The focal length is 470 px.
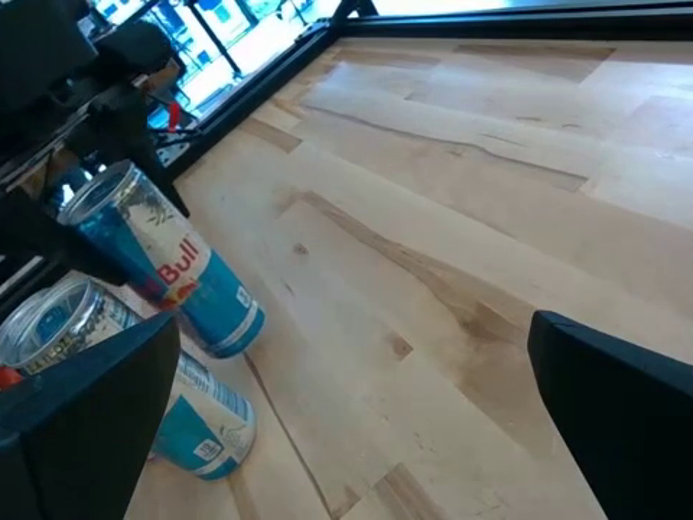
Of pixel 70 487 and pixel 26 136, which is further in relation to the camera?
pixel 26 136

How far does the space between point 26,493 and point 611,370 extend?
91 mm

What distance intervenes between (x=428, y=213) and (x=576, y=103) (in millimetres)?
129

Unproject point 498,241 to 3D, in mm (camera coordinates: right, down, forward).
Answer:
(91, -11, 292)

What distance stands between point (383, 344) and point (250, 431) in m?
0.095

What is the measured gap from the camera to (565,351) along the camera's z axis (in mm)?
96

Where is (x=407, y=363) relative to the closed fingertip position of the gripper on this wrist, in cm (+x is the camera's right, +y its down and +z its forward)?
(3.0, 3.9, 15.6)

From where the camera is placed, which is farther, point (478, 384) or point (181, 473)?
point (181, 473)

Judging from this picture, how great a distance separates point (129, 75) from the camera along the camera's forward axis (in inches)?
10.29

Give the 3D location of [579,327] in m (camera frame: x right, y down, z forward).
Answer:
(0.047, 0.014, 0.098)

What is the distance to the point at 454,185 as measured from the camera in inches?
13.75

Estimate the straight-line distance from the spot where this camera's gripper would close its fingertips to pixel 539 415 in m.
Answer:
0.140

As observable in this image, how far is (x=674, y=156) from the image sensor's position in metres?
0.269

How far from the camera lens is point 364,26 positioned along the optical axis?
68.8 cm

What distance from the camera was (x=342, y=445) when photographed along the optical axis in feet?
0.824

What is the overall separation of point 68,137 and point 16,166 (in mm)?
38

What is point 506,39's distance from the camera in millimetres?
460

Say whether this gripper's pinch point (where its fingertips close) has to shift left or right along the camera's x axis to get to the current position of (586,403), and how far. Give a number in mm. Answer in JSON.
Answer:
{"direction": "right", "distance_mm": 41}

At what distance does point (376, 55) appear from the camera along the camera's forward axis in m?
0.611

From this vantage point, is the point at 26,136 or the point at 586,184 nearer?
the point at 26,136

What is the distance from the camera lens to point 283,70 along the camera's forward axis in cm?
73.0

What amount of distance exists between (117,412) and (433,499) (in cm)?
17.3

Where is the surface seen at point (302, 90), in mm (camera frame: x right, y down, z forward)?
(-63, -241, 669)

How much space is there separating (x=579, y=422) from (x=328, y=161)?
413 mm

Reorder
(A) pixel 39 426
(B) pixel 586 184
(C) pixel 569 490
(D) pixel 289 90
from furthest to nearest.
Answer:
(D) pixel 289 90 → (B) pixel 586 184 → (C) pixel 569 490 → (A) pixel 39 426

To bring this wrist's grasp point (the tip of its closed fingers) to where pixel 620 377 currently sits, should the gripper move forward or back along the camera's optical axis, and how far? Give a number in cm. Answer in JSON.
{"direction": "back", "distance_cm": 2.8}

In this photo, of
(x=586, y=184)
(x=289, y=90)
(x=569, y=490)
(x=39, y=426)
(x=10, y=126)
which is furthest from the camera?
(x=289, y=90)
